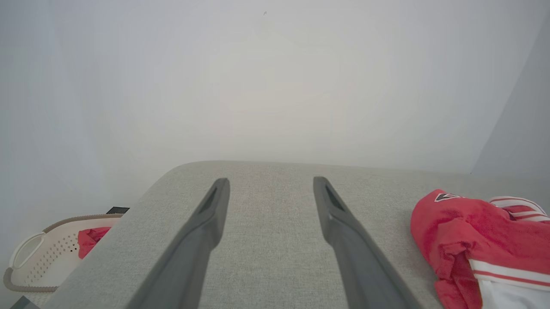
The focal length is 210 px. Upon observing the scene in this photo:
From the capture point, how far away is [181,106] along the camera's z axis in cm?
65.3

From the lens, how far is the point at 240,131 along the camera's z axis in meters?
0.687

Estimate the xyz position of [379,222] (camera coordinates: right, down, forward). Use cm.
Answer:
(16.4, 9.2, 32.8)

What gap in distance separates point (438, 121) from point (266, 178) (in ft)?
1.987

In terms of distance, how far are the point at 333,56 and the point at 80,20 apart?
71.1 cm

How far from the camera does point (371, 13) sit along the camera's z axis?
1.751ft

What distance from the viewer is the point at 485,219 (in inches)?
9.08

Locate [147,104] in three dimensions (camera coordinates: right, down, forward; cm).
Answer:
(-40.3, -18.7, 65.3)

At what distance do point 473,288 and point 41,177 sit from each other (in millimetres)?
940

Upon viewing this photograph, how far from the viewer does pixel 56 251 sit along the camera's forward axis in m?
0.587

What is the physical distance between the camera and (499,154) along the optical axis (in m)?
0.756

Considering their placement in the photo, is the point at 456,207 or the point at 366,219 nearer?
the point at 456,207

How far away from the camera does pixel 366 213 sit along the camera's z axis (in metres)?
0.347

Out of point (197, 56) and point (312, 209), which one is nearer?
point (312, 209)

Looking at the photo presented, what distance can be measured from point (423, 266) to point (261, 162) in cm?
38.5

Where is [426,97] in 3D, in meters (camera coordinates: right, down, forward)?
(0.459, -0.203, 0.627)

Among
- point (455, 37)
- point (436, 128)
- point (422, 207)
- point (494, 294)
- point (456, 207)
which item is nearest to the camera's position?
point (494, 294)

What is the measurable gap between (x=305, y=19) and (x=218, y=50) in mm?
250

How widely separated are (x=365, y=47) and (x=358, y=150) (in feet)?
1.015

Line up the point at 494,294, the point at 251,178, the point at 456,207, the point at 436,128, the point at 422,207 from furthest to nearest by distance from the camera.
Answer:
the point at 436,128 → the point at 251,178 → the point at 422,207 → the point at 456,207 → the point at 494,294

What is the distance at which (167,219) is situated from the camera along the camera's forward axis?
338 mm

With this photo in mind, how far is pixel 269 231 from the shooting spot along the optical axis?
0.312 meters

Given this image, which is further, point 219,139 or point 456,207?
point 219,139
